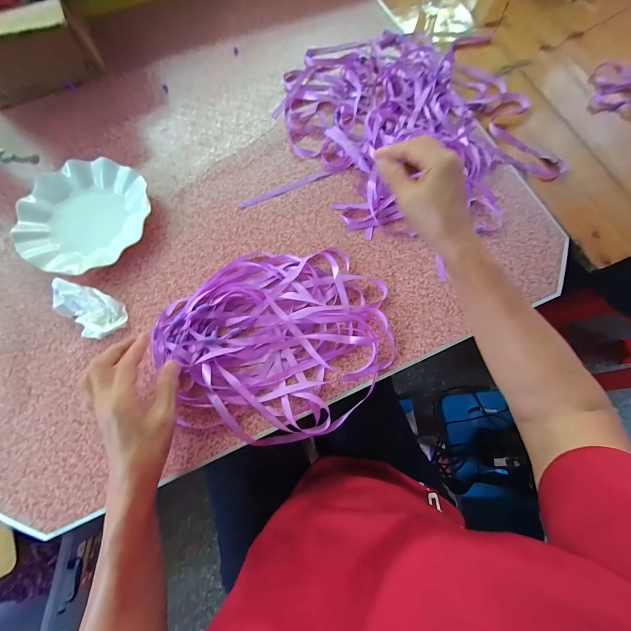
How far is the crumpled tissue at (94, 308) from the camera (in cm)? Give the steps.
Opposite edges: (52, 298), (127, 321)
True span ≈ 10.6 cm
Apparent span = √((127 − 52)² + (321 − 298)²) = 78 px
Focal length ≈ 280 px
Depth = focal length × true span ÷ apparent span = 280 × 10.6 ÷ 78 = 38.1 cm
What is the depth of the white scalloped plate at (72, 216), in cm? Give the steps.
Opposite edges: (15, 208), (151, 208)
True span ≈ 20.1 cm
Apparent span = 151 − 15 = 136 px
Depth = focal length × true span ÷ apparent span = 280 × 20.1 ÷ 136 = 41.4 cm
